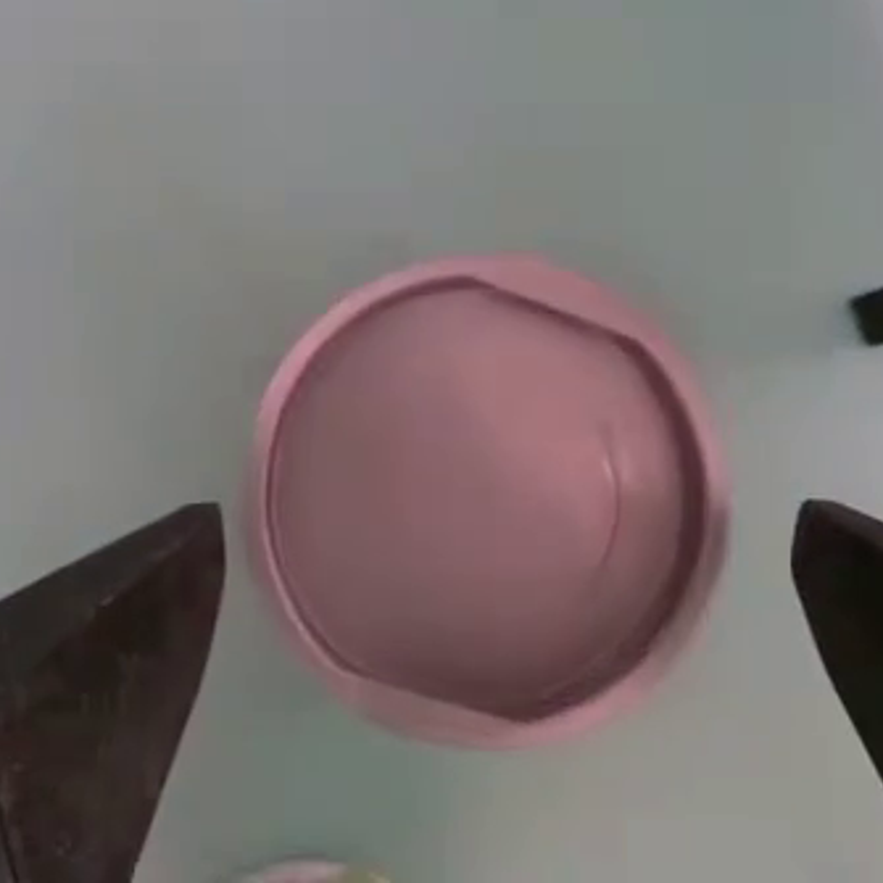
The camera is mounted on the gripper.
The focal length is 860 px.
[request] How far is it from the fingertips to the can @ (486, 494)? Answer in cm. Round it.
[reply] approx 1 cm
